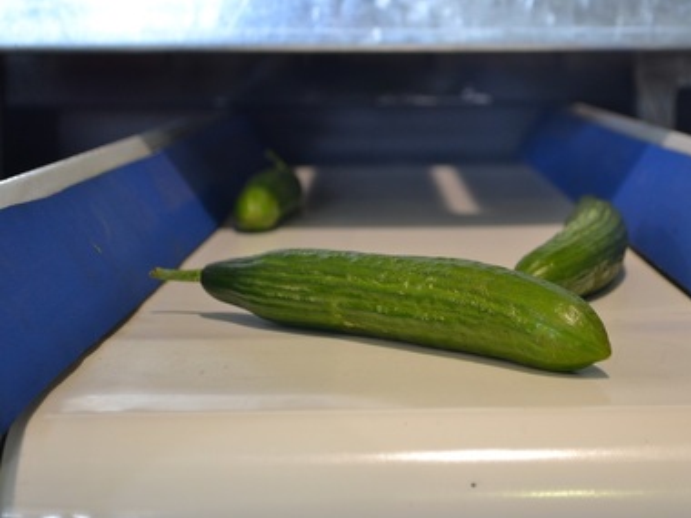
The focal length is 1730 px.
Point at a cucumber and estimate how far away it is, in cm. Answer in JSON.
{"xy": [413, 304], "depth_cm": 69.5}
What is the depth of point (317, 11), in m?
0.888
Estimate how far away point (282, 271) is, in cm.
73.5
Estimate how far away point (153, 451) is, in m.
0.608
